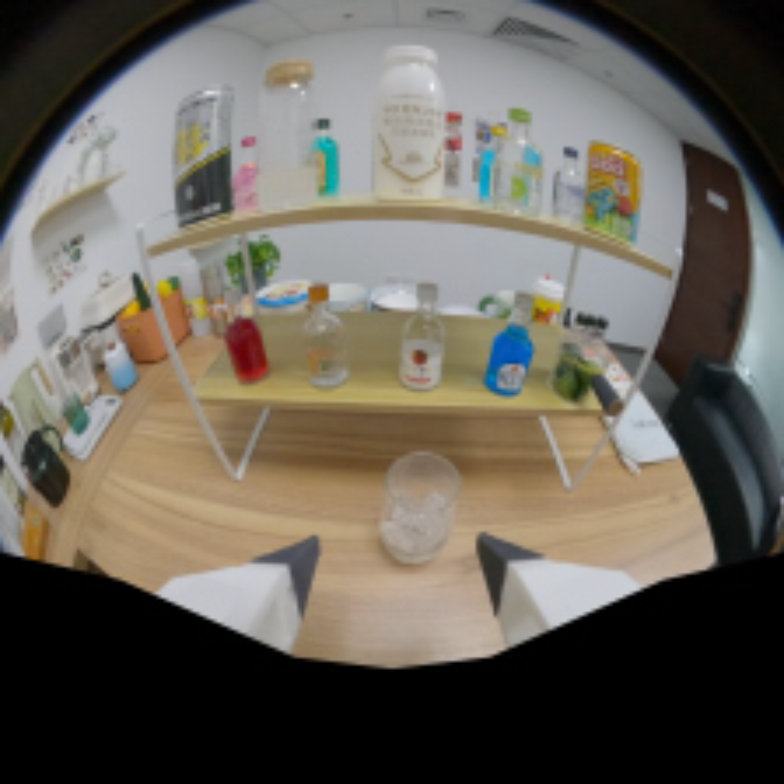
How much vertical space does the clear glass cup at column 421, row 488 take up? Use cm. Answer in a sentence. It's 13.6 centimetres tall.
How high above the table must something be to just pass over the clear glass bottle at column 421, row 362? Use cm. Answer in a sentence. It reaches 25.1 centimetres.
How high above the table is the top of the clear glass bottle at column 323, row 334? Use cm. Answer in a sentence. It reaches 23.6 centimetres.
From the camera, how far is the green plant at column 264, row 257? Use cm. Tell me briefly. Estimated at 124.3 centimetres.
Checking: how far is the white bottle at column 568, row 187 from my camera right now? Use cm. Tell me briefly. About 22.6 centimetres.
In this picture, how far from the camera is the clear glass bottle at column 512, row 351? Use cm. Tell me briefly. Estimated at 25.5 centimetres.
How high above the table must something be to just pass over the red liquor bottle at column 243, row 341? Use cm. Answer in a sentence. Its top is 24.6 centimetres up.
